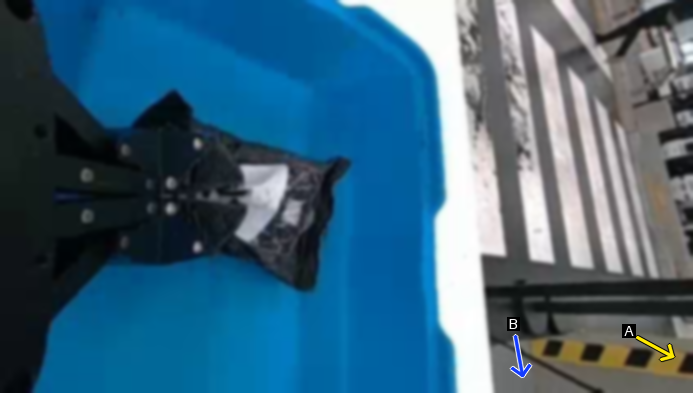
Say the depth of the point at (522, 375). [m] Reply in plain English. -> Somewhere near 1.78 m.
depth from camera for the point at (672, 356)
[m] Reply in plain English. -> 1.58 m, roughly.
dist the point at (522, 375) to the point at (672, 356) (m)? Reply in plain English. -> 0.64 m or so.
